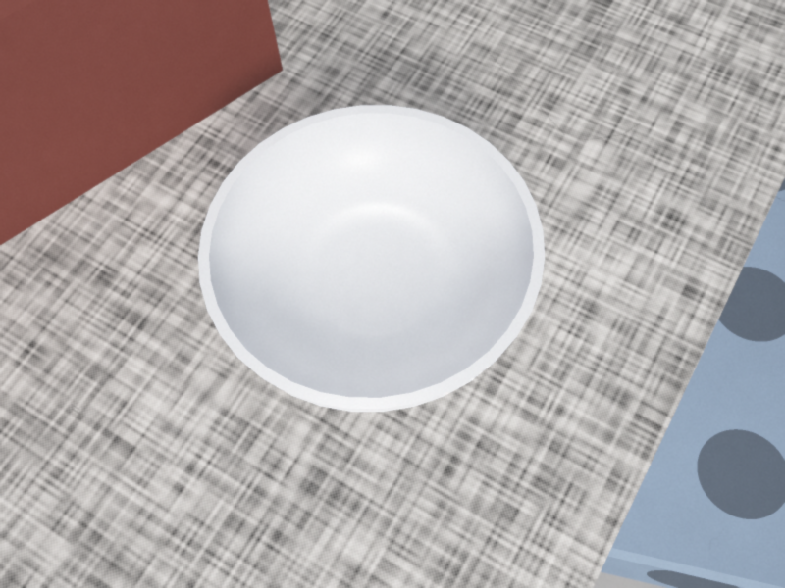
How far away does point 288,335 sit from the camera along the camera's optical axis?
0.250 meters

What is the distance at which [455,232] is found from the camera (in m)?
0.264

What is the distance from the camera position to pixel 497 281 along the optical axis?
252 millimetres

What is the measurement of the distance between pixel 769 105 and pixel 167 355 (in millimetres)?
214

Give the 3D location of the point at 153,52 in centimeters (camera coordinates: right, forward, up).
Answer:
(-7.2, 25.7, 7.2)

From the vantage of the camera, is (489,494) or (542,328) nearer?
(489,494)

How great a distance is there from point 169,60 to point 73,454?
0.121 m

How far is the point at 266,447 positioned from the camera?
242 millimetres

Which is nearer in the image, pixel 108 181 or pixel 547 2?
pixel 108 181

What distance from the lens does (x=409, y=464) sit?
239 millimetres

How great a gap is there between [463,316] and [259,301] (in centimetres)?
6.0

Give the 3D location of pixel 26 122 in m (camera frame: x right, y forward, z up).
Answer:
(-0.105, 0.245, 0.049)

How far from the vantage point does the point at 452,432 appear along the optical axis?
243 millimetres

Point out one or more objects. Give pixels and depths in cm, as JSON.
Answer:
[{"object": "bowl", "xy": [371, 258], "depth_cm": 26.3}]

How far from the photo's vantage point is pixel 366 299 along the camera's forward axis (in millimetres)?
257

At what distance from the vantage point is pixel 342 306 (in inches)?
10.10

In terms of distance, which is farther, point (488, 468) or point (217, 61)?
point (217, 61)

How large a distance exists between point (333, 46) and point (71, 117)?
0.319 feet
